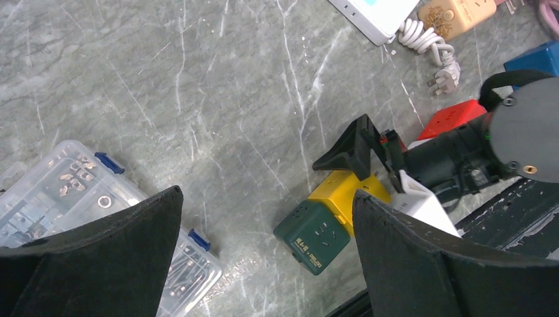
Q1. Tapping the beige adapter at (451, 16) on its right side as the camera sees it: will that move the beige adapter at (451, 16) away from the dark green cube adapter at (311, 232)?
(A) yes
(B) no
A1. (B)

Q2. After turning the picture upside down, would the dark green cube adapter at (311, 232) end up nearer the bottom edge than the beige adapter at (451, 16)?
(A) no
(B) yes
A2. (A)

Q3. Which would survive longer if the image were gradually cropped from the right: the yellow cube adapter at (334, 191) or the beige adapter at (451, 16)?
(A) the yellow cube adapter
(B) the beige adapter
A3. (A)

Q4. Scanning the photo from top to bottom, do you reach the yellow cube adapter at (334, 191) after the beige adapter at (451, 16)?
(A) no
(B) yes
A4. (B)

